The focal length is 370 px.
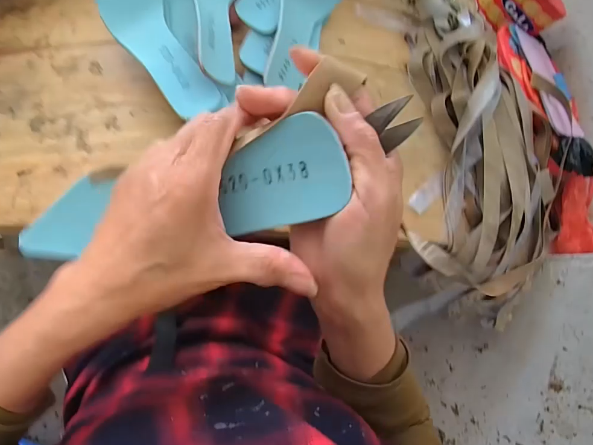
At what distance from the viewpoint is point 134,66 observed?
0.390m

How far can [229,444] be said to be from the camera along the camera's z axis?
0.177 meters

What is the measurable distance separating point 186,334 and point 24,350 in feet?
0.835

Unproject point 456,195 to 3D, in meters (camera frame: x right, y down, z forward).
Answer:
(0.226, -0.042, 0.480)

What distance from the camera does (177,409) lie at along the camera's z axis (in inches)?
7.94

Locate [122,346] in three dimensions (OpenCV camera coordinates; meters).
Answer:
(-0.196, 0.143, 0.373)

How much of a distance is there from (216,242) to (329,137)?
80 mm

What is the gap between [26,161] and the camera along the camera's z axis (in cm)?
33.2

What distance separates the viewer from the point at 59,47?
0.357m

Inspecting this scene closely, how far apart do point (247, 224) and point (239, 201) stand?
0.046ft

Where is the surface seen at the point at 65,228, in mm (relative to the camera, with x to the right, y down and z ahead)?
(-171, 1, 240)

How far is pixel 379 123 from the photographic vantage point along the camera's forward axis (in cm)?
19.9

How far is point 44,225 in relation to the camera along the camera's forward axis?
238 millimetres

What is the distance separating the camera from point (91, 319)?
0.164 m

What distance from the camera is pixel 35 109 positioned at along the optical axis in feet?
1.119
